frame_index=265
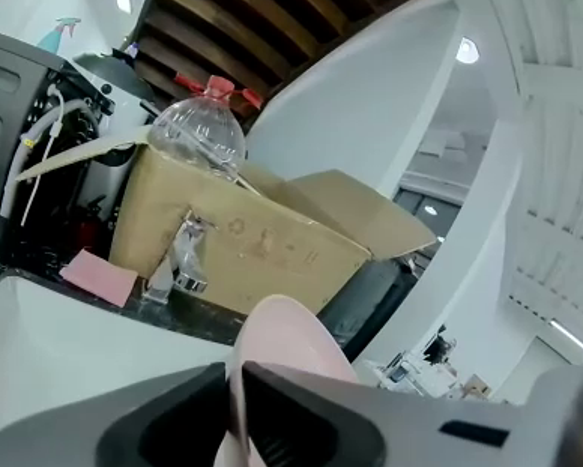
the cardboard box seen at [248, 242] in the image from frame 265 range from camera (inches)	16.7
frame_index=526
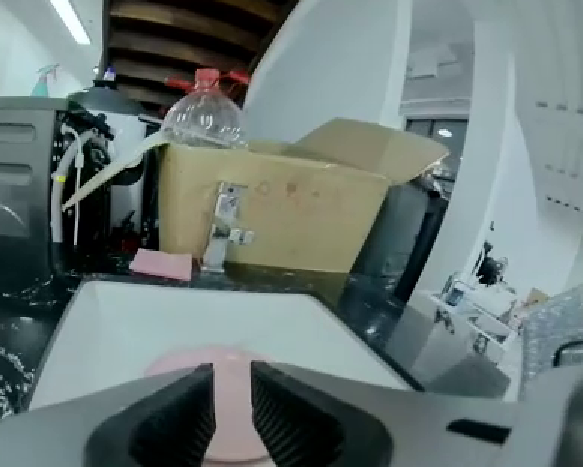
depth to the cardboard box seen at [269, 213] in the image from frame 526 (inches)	19.4
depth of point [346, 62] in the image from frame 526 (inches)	40.9
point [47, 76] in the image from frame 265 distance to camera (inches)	9.1
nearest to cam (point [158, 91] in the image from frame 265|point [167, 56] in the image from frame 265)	point [167, 56] in the image from frame 265
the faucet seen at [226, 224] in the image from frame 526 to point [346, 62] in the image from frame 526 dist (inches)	46.1
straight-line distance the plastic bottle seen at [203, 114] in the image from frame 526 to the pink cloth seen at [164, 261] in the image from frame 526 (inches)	14.7
